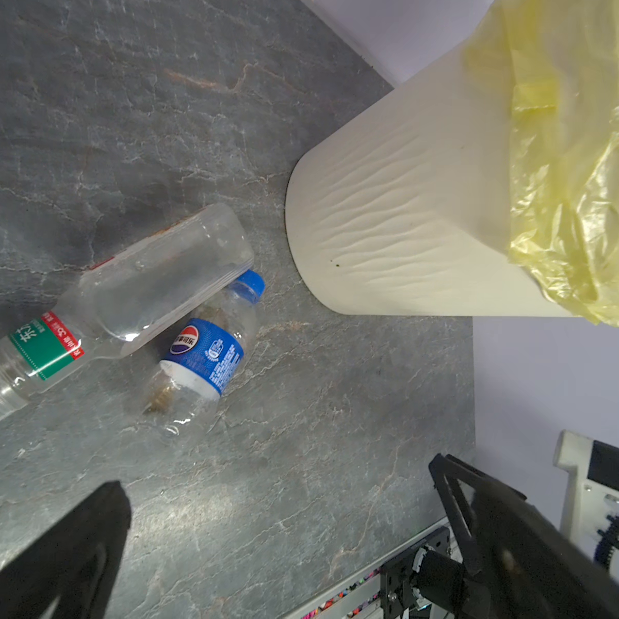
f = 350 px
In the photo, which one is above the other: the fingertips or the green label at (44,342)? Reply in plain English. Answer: In the photo, the green label at (44,342) is above the fingertips.
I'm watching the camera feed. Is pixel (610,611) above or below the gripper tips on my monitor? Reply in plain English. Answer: Pixel (610,611) appears below the gripper tips in the picture.
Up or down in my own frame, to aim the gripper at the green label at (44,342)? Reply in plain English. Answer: In gripper coordinates, pointing straight at the green label at (44,342) requires the gripper to move down.
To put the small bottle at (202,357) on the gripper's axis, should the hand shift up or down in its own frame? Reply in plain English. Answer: In the gripper's frame, pointing straight at the small bottle at (202,357) requires the gripper to move down.
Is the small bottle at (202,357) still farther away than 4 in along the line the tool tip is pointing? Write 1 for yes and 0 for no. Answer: 1
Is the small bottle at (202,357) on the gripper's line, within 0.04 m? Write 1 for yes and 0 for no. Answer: 0
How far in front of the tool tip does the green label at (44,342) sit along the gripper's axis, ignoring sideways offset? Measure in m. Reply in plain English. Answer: The green label at (44,342) lies ahead of the gripper tips, along the gripper axis, by 0.125 m.
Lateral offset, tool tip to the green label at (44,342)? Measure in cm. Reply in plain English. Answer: The sideways correction needed to align the end effector with the green label at (44,342) is 15.4 cm left.
